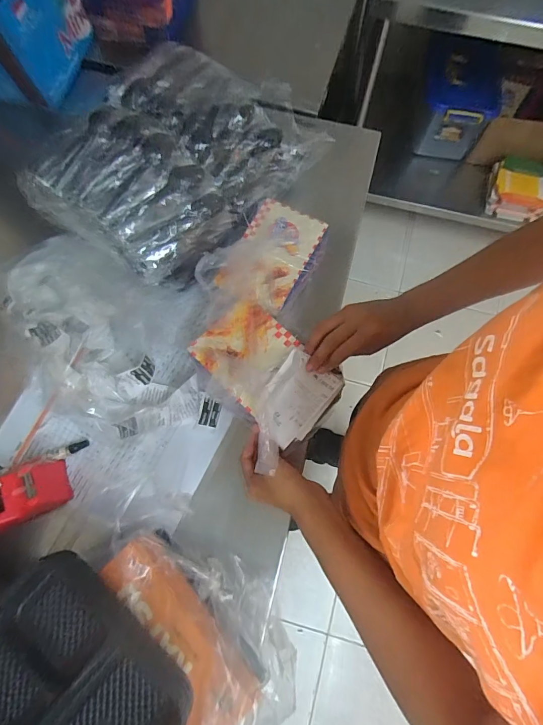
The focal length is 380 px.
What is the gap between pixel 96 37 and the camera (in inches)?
28.00

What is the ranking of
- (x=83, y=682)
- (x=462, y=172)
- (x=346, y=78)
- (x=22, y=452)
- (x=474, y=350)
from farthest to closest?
(x=462, y=172) → (x=346, y=78) → (x=22, y=452) → (x=83, y=682) → (x=474, y=350)

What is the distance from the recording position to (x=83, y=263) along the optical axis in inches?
21.92

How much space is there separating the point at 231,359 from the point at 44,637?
0.351 meters

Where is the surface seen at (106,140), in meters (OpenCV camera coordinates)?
(-0.230, -0.307, 0.532)

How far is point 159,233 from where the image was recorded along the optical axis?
1.726 feet

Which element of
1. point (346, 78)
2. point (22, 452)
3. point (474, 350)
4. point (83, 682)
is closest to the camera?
point (474, 350)

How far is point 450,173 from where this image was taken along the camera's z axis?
1414 millimetres

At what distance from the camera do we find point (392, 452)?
1.080 feet

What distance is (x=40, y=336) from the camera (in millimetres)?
525

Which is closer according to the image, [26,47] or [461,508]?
[461,508]

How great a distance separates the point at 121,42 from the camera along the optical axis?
0.712m

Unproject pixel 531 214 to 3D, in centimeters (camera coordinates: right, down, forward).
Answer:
(90.3, -51.5, 133.0)

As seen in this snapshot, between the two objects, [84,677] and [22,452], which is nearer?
[84,677]

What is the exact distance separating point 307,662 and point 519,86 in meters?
2.021

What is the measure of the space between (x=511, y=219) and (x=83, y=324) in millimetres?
1429

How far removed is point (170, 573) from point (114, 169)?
0.522 m

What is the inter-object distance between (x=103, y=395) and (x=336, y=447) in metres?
0.908

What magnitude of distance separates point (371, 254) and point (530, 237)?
1.192 metres

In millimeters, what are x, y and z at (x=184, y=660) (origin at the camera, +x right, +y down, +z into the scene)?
(-98, 332, 428)

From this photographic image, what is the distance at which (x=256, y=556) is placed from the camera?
1.729 ft

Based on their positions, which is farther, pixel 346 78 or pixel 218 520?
pixel 346 78

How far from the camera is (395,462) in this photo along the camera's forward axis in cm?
32.9
